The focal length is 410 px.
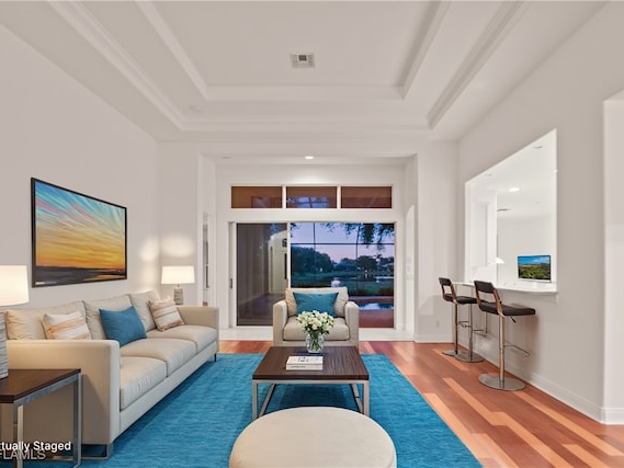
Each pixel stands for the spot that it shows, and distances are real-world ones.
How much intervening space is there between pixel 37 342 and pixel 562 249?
4099mm

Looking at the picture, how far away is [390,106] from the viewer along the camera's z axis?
5427 millimetres

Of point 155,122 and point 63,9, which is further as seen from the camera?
point 155,122

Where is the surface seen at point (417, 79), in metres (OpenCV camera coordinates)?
(1.16, -1.70, 4.54)

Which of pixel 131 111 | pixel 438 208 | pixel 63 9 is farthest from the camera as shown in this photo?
pixel 438 208

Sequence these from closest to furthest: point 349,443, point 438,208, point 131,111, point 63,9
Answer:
point 349,443, point 63,9, point 131,111, point 438,208

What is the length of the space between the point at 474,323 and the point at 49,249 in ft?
16.3

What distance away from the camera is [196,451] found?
270cm

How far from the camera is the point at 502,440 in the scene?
2797 millimetres

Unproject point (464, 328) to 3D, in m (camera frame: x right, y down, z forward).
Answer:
(2.17, 1.34, 5.86)

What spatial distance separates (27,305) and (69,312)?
0.36 m

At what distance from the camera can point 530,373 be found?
4.07 metres

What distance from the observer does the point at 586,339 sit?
10.6ft

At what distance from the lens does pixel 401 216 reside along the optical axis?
7426 mm

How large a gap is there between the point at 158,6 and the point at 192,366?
3.26 metres

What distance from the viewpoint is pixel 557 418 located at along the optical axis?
315 cm

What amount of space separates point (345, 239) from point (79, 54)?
202 inches

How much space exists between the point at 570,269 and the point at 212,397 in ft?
10.8

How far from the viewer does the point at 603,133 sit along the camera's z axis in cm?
304

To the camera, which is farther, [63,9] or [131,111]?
[131,111]

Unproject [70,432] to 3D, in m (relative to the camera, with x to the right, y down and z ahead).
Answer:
(-1.50, 1.23, 2.61)

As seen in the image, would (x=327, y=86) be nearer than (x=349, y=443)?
No

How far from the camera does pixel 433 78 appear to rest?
4510 mm
